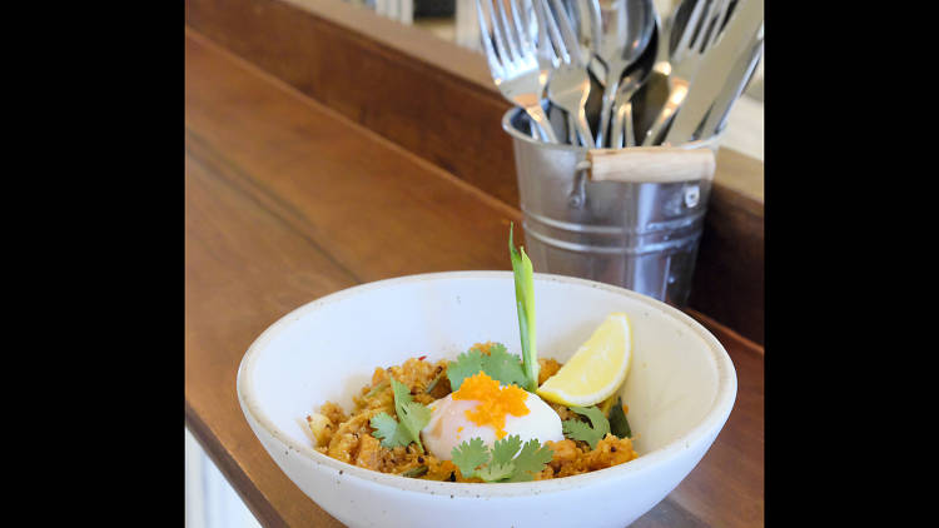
Q: distance camera the knife at x=731, y=93
Give it in cm. Round it. Leave out the unit.
A: 76
Q: how far away is the metal bucket from the camera in this shot
Give it in cm. Round it. Leave out the unit.
A: 77
Q: What is the distance between the camera and the poached egg? Give it in cm. Round it. Leave out the unit.
A: 61
Q: Going by depth from the camera, is the spoon at x=630, y=91 the nearer one relative to the lemon wedge?
A: no
